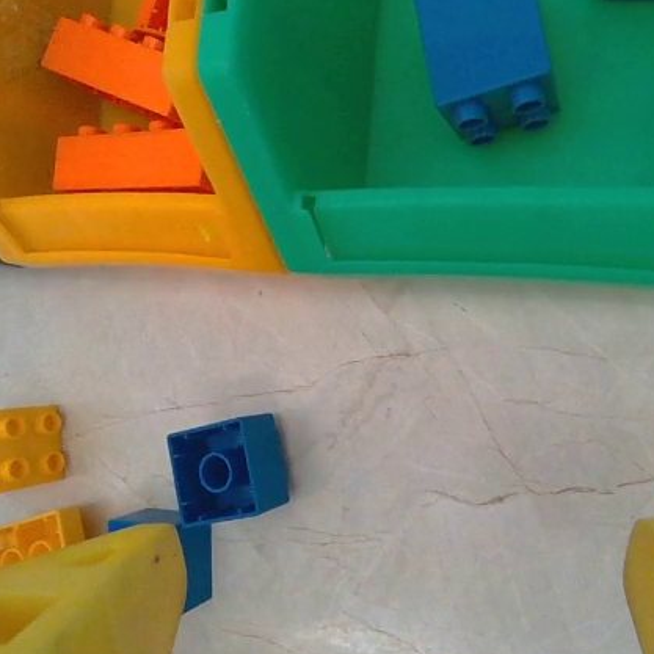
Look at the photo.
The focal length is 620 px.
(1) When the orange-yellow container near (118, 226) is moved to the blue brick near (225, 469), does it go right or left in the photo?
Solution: right
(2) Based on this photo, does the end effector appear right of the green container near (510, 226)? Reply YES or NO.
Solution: NO
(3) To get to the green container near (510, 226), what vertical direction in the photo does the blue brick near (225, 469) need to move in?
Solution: up
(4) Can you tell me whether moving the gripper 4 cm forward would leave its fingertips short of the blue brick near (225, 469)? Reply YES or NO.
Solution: YES
